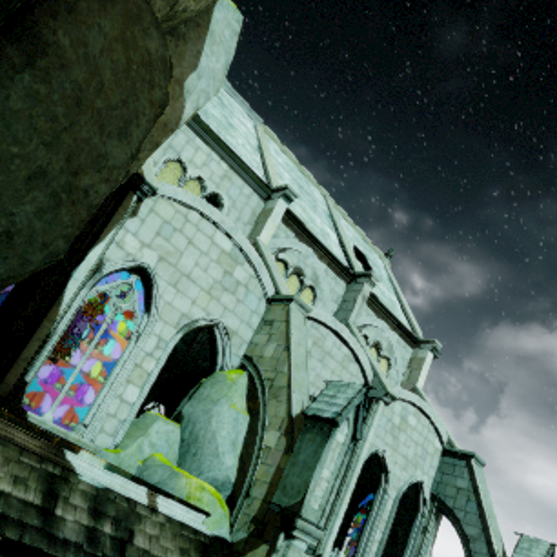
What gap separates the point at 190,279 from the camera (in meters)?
16.6

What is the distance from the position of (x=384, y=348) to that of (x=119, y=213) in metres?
16.6

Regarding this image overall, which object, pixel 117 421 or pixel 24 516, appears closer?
pixel 24 516

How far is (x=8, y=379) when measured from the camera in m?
12.9

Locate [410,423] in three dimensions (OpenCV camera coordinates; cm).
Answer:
(534, 584, 2334)

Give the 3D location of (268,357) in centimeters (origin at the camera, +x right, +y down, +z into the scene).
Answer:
(-27, 230, 1686)

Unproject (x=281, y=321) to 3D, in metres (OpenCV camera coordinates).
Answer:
(0.10, 1.29, 17.49)

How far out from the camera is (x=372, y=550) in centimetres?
2155

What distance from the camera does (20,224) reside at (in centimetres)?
741

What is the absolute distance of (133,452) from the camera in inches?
585

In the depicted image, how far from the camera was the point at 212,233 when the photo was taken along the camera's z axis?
17135 millimetres

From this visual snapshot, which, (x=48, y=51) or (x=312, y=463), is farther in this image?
(x=312, y=463)

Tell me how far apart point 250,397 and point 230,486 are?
2719 millimetres

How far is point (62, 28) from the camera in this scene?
6.81 m

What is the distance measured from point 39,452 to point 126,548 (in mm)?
2515

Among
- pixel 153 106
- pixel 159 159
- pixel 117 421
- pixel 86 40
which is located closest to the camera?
pixel 86 40

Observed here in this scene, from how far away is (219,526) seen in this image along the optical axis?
1347 cm

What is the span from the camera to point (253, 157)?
2469 centimetres

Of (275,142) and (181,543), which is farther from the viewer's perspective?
(275,142)

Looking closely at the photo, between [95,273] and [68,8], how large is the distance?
8698mm

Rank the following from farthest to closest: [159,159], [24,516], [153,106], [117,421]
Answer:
[159,159] > [117,421] > [24,516] > [153,106]

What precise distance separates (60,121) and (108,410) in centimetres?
938

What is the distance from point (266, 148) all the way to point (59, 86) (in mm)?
20091
